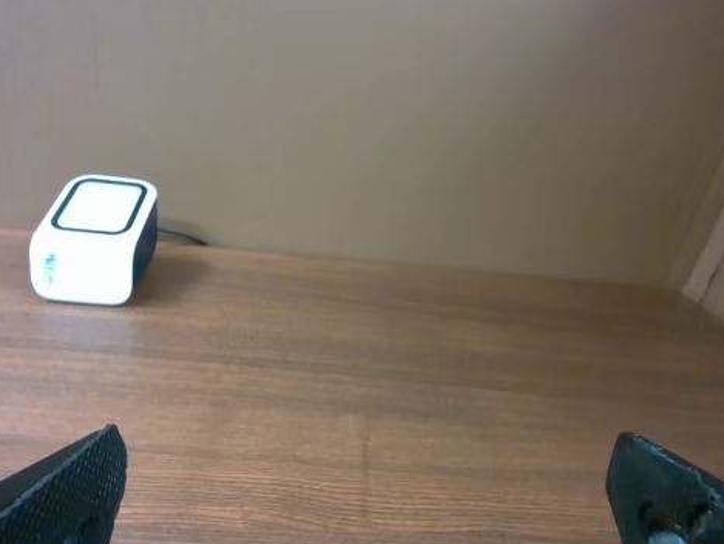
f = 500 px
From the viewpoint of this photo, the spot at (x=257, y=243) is 63.3 cm away.
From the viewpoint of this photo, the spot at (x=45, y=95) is 53.8 cm away.
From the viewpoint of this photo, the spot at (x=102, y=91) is 54.2 cm away.
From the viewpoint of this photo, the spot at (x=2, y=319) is 43.3 cm away.
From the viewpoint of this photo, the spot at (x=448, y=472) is 34.3 cm away.
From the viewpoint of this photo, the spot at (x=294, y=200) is 61.2 cm away.
